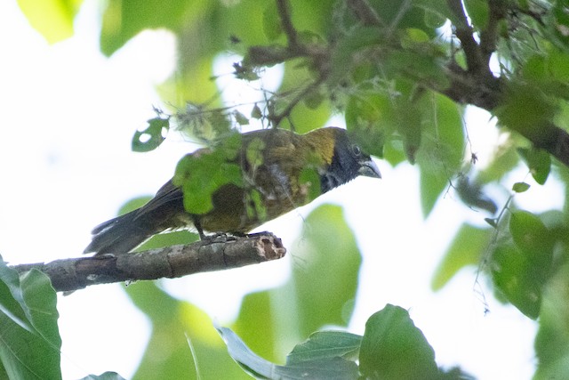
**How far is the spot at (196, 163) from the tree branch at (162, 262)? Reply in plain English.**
The 3D distance between the spot at (196, 163) and the tree branch at (162, 262) comes to 241 millimetres.

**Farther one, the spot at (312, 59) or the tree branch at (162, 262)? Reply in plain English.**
Of the two, the spot at (312, 59) and the tree branch at (162, 262), the farther is the tree branch at (162, 262).

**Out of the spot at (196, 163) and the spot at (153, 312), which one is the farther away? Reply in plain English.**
In this photo, of the spot at (196, 163) and the spot at (153, 312), the more distant one is the spot at (153, 312).

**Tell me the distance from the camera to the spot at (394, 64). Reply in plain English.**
From where the picture was taken, the spot at (394, 64) is about 443 millimetres away.

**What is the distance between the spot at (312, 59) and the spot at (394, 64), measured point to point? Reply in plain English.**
Between the spot at (312, 59) and the spot at (394, 64), the distance is 41 millimetres.

